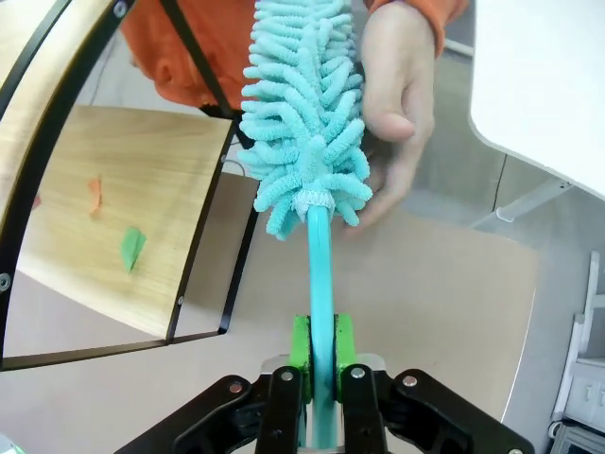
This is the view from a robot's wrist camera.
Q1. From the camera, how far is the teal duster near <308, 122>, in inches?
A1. Its depth is about 5.5 inches.

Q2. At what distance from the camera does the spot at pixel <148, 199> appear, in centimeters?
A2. The spot at pixel <148, 199> sits about 28.5 centimeters away.

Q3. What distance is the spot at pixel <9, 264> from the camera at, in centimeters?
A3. It's roughly 10.1 centimeters from the lens.

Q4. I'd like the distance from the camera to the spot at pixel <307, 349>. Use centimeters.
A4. Somewhere near 12.3 centimeters.

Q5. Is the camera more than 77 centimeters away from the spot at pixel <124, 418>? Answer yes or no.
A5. no

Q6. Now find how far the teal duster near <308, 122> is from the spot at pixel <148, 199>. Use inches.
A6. I get 7.9 inches.

